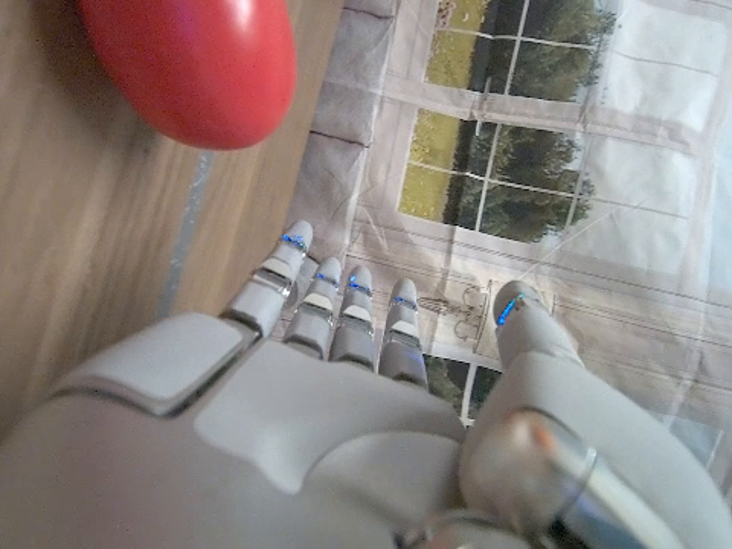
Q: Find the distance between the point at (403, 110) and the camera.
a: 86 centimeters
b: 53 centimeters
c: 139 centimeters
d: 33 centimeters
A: b
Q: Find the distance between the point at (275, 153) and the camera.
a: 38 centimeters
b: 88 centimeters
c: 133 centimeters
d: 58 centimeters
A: a
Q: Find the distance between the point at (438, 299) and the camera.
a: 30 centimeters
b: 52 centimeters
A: b
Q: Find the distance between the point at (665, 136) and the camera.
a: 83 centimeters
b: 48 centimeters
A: b
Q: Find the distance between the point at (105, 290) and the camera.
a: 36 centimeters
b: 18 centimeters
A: b
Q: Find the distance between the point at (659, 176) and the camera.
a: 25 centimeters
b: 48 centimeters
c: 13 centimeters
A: b
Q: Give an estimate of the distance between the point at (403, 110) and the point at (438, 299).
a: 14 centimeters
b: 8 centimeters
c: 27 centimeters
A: c
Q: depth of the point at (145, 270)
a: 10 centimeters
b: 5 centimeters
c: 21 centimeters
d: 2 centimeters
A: c
